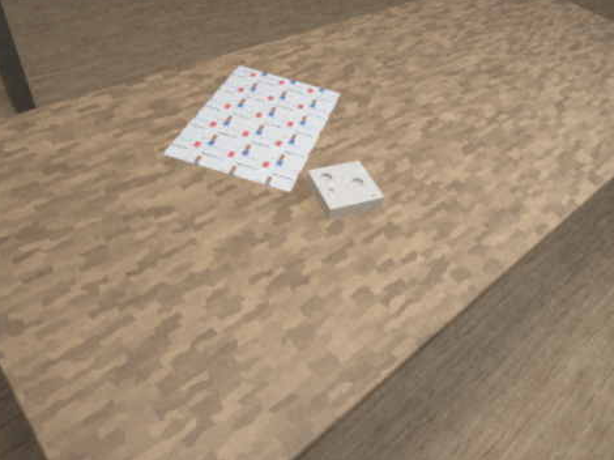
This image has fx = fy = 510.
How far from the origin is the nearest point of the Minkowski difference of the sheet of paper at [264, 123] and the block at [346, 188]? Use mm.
approximately 16 millimeters

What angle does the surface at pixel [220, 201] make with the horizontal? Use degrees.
approximately 0 degrees

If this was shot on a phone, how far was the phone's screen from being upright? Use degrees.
approximately 48 degrees

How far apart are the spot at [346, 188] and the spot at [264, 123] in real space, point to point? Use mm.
approximately 221 millimeters

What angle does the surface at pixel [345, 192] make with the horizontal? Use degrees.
approximately 1 degree

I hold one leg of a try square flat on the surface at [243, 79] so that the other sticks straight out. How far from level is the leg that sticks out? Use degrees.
approximately 90 degrees

